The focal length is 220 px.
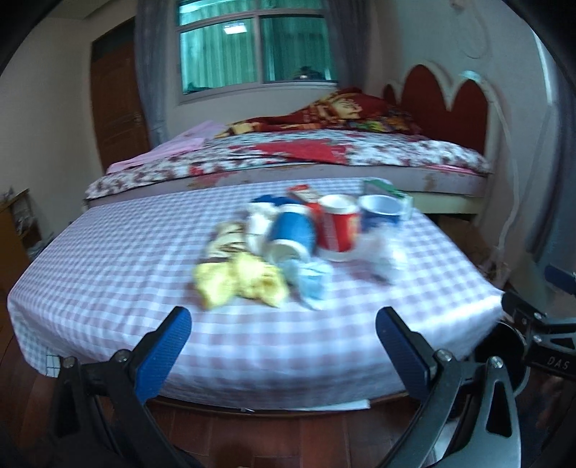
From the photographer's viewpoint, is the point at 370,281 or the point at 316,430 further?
the point at 316,430

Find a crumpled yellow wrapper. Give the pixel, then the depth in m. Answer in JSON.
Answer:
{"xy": [238, 281], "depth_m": 0.249}

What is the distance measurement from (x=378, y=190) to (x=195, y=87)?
2.242 meters

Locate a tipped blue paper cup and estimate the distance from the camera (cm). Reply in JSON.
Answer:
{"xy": [292, 234], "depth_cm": 28.6}

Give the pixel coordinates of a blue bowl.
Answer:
(383,211)

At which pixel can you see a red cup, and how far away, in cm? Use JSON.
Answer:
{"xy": [340, 227], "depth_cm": 29.0}

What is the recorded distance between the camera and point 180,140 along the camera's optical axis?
1.412 meters

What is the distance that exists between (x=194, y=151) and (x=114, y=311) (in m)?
0.849

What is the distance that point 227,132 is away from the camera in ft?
4.369

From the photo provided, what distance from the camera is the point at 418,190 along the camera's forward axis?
721 mm

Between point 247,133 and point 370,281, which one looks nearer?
point 370,281

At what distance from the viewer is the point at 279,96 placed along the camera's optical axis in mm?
1721

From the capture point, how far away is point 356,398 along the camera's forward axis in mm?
318

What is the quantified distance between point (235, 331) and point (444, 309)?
0.249 m

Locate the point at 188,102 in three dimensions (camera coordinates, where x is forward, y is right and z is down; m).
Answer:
(1.724, -0.933, -1.435)

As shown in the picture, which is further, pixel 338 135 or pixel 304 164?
pixel 338 135

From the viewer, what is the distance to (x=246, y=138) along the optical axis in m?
1.029

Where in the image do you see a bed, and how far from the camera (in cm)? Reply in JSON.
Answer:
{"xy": [324, 155], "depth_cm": 67.6}

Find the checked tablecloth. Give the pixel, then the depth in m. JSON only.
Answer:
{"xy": [108, 274], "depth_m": 0.318}

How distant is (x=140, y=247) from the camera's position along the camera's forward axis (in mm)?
387

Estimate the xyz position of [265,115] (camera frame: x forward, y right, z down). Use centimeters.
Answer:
(180.4, -14.4, -121.0)

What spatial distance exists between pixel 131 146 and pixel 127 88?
27.61 inches

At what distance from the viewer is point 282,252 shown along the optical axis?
282 millimetres
